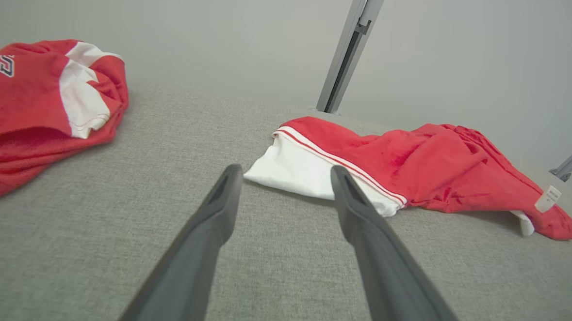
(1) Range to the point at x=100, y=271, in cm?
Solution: about 14.6 cm
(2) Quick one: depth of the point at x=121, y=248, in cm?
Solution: about 15.8 cm
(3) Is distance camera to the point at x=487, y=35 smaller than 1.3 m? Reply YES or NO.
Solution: YES
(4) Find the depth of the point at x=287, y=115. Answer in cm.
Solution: about 35.1 cm
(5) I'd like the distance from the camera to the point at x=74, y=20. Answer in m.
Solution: about 0.566 m
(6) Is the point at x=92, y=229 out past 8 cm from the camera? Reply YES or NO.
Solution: YES
